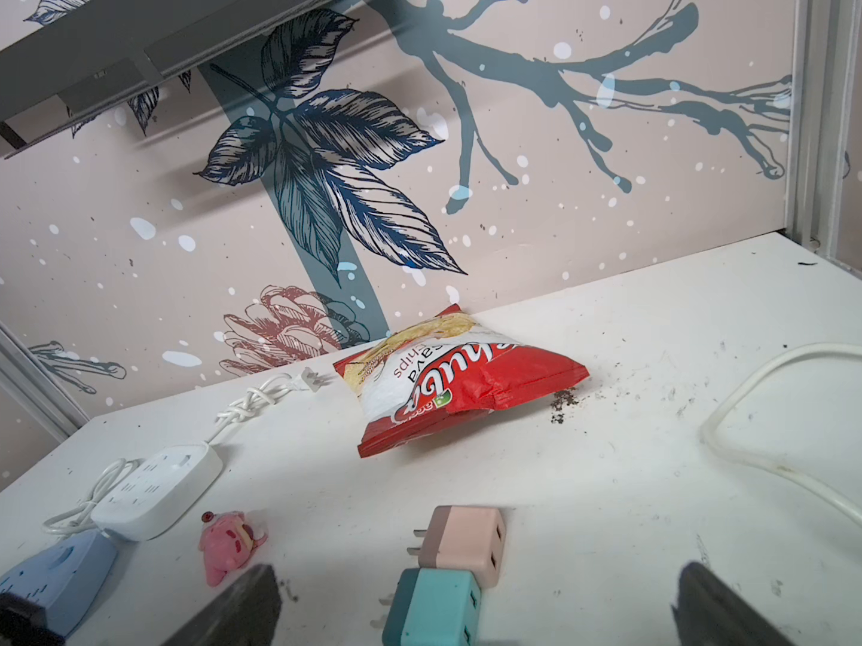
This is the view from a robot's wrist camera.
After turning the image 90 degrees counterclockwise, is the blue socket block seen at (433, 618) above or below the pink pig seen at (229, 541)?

Above.

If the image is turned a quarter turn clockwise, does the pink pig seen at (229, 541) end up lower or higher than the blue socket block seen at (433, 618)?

Higher.

